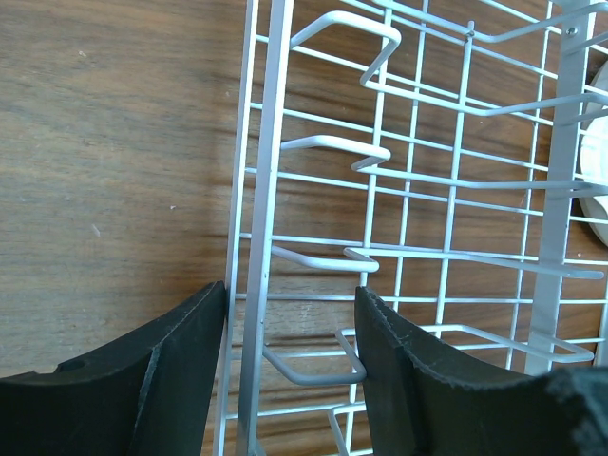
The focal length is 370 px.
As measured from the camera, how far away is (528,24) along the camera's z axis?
0.26m

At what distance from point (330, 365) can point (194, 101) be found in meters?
0.16

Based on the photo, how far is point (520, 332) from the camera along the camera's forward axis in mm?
277

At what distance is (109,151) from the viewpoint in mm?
168

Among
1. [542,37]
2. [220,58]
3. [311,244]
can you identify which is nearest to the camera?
[220,58]

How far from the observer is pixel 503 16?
246 mm

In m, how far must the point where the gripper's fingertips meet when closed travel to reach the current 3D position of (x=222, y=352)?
0.04

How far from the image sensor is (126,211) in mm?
173

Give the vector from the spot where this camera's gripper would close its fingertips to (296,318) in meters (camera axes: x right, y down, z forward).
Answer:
(0.001, 0.025, 0.060)

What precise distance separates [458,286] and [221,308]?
176 mm

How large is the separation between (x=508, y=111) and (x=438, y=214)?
7.6 cm

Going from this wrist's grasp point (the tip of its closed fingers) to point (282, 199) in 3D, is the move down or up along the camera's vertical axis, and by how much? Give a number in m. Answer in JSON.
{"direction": "up", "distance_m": 0.042}

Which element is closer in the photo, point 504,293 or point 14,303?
point 14,303

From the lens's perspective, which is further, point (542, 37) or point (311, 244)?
point (542, 37)

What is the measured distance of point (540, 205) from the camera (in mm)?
272

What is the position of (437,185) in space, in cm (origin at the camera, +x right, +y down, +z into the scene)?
(8.2, -2.9, 23.7)

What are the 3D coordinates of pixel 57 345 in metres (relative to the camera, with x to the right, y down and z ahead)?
(-0.115, 0.052, 0.166)

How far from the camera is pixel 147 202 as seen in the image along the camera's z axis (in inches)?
6.91

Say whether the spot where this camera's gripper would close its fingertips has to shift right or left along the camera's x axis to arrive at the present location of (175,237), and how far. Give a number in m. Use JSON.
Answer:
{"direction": "left", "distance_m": 0.058}

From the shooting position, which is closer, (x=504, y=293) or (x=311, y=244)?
(x=311, y=244)

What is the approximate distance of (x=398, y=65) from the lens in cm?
21.9

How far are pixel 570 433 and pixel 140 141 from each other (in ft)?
0.60

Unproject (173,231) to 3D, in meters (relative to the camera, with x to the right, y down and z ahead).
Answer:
(-0.067, 0.000, 0.181)

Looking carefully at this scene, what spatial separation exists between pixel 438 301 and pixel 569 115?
0.13 meters

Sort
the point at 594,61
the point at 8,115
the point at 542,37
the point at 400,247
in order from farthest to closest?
the point at 594,61
the point at 542,37
the point at 400,247
the point at 8,115

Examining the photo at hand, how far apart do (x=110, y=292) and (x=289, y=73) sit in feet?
0.46

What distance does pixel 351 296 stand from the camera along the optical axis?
0.717 feet
